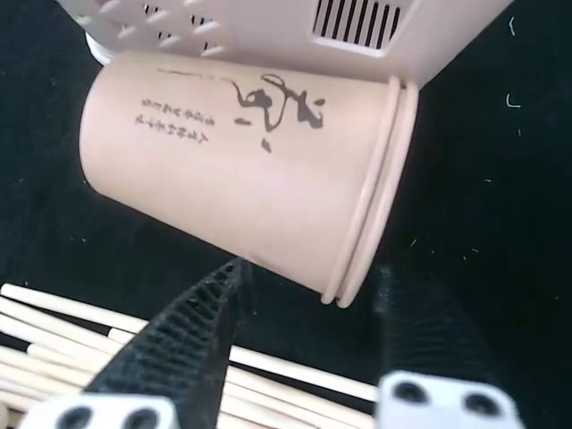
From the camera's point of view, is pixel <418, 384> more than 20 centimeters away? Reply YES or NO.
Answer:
NO.
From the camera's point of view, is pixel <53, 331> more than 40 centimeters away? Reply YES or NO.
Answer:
NO.
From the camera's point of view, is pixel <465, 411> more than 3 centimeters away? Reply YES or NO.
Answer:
YES.
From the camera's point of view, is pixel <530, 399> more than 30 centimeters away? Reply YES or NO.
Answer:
NO.
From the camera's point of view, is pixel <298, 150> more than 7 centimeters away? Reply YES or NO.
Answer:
YES.
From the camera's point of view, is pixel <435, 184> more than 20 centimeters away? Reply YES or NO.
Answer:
NO.
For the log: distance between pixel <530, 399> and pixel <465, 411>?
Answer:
12.6 centimeters.
